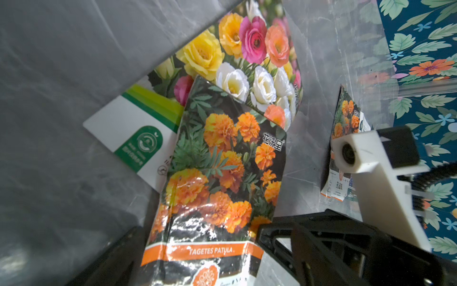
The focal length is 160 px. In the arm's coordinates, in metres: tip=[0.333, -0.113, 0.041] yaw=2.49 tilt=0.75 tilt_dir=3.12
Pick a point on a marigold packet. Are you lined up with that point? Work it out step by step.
Marigold packet: pixel (221, 192)
Spot straight below the gripper: (200, 216)
Gap right in the image ≈ 0.018 m
Gap up in the image ≈ 0.014 m
Image right, in the arm's axes = (cos(yaw), sin(yaw)) = (cos(2.49), sin(2.49)) = (-0.795, 0.606)
Image up, in the arm's axes = (-sin(yaw), cos(yaw)) = (-0.606, -0.795)
Move = gap right · image right + gap up · image up = 0.018 · (-0.795, 0.606) + 0.014 · (-0.606, -0.795) = (-0.023, 0.000) m
Goal = tip + move = (0.333, -0.113) + (-0.023, 0.000) = (0.310, -0.113) m
Distance to move = √((-0.023)² + 0.000²) = 0.023 m
Lined up (within 0.02 m)? 0.023 ≥ 0.02, so no
